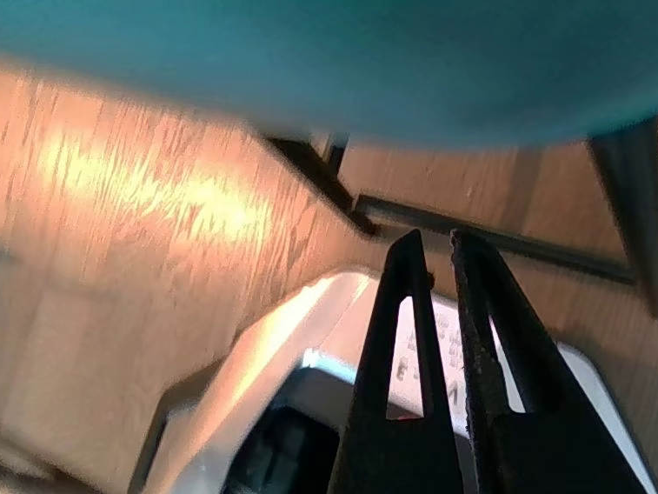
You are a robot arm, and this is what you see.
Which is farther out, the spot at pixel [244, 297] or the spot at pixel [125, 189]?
the spot at pixel [125, 189]
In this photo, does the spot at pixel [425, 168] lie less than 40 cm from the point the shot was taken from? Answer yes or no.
no
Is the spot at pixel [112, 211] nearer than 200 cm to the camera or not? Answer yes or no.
yes
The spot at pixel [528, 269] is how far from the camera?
70.9 cm
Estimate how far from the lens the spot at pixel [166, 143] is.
106.5 cm
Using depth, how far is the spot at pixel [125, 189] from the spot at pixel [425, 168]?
59.6 cm
